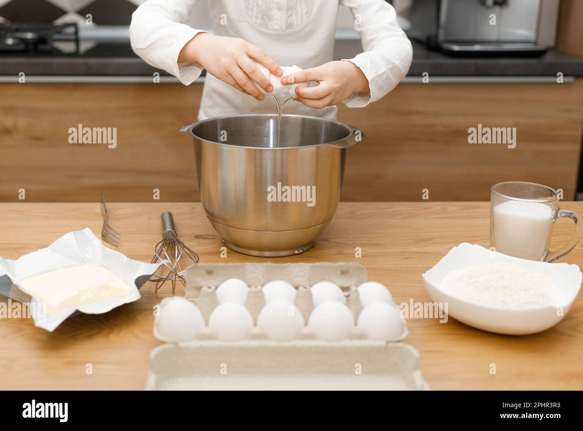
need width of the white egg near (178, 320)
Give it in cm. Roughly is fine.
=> I'd put it at 5 centimetres.
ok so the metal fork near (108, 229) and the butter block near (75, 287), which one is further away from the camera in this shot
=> It's the metal fork.
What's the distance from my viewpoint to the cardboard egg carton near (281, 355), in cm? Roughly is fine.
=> The camera is 88 centimetres from the cardboard egg carton near (281, 355).
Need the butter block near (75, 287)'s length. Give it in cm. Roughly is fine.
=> Approximately 11 centimetres.
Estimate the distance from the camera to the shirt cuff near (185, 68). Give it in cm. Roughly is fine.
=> Its depth is about 128 centimetres.
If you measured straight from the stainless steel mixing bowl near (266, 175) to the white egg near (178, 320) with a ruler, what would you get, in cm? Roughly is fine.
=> Best guess: 24 centimetres.
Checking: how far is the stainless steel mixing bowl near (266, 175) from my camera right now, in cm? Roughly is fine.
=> Roughly 104 centimetres from the viewpoint.
